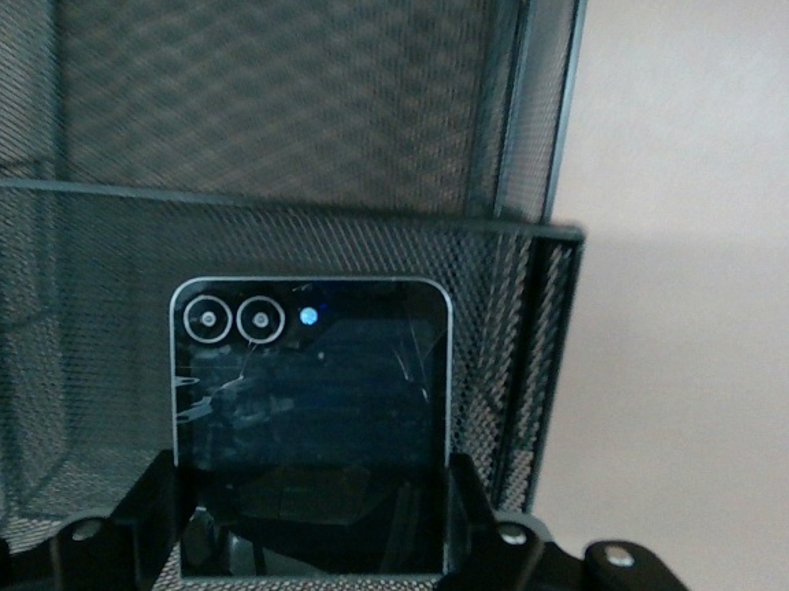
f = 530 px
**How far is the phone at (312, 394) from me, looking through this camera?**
143 mm

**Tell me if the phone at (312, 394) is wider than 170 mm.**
no

